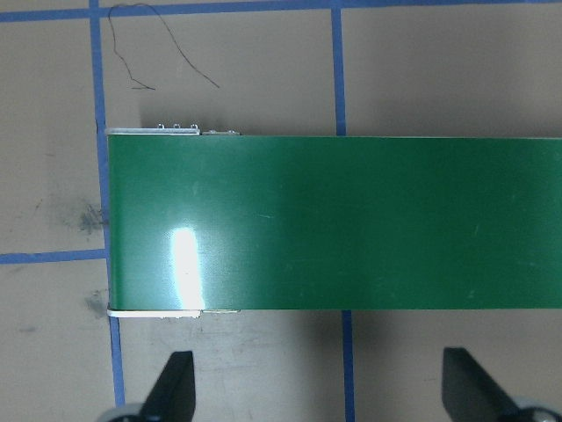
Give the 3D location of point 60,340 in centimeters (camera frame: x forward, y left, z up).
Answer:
(42.2, 23.4, -13.6)

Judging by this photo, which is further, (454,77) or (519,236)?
(454,77)

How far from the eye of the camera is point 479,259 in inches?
14.39

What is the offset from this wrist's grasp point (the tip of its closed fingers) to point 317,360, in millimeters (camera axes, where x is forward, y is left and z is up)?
(269, -23, -100)

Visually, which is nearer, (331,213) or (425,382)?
(331,213)

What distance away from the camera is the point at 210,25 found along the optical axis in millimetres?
410

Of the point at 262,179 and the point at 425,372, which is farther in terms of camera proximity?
the point at 425,372

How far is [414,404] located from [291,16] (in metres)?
0.427

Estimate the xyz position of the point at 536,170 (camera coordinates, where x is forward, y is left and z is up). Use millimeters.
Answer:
(365, -227, 35)

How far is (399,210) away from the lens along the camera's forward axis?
0.361 metres

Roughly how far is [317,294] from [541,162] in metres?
0.234

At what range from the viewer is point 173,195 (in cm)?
35.1

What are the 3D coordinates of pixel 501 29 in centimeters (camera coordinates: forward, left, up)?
(41.7, -22.4, 18.7)

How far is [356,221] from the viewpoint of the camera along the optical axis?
1.180ft

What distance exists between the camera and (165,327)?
424 mm

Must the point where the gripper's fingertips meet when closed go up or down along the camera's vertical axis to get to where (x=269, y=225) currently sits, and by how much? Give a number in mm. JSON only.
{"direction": "up", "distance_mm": 45}

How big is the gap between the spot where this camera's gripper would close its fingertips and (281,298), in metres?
0.198

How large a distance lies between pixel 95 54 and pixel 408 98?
322 millimetres

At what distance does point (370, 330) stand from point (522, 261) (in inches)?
6.34

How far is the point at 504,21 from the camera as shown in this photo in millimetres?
417

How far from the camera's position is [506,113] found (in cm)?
42.2

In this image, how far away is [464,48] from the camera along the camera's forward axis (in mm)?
418

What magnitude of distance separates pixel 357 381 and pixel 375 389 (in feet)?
0.069

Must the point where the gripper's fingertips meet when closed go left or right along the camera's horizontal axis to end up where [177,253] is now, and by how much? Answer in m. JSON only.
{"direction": "left", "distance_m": 0.105}

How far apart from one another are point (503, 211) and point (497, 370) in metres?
0.188
